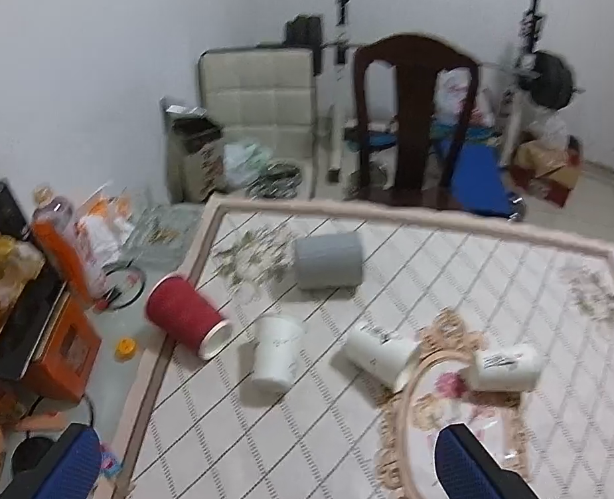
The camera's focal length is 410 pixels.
Along the camera's viewing axis, the spot at pixel (50,330) is 44 cm out.
For the spot at pixel (308,339) versus the spot at pixel (518,493), the deeper object is the spot at pixel (308,339).
The straight-line distance between the spot at pixel (308,339) and the spot at pixel (132,256) is 36 cm.
Between the spot at pixel (79,299) and the spot at pixel (404,203), the greater distance from the camera belongs to the spot at pixel (404,203).
The distance between the camera and the spot at pixel (559,486) comes out to 40 cm.
The spot at pixel (518,493) and the spot at pixel (79,299) are 68 cm apart.
The z-distance from the camera to the spot at pixel (132,256) is 69 cm.
In the real scene, the spot at pixel (50,330) and the spot at pixel (404,203) are separated by 116 cm, point to point.
